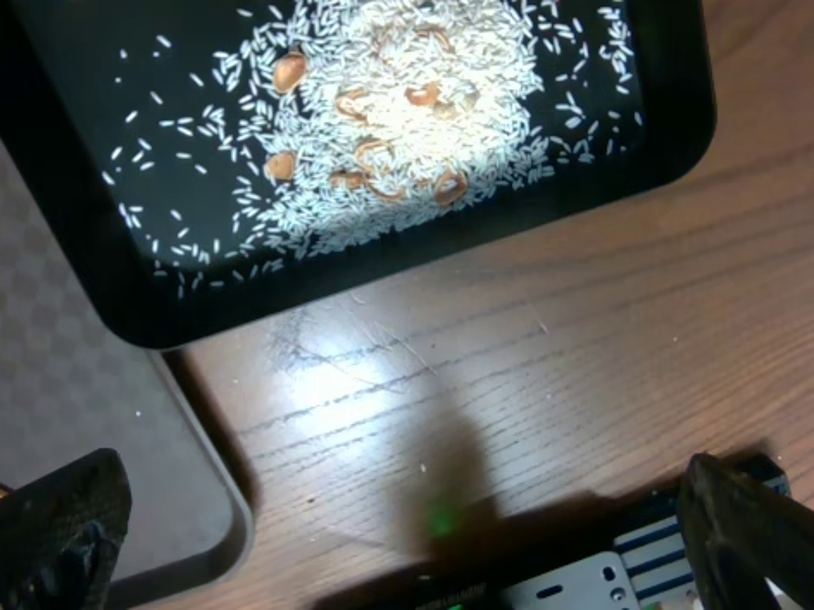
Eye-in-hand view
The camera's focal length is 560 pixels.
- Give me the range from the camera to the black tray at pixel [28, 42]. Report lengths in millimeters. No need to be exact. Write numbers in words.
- two hundred thirty-eight millimetres
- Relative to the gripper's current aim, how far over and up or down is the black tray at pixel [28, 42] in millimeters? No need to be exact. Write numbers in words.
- left by one hundred fifty-nine millimetres, up by seventy-two millimetres
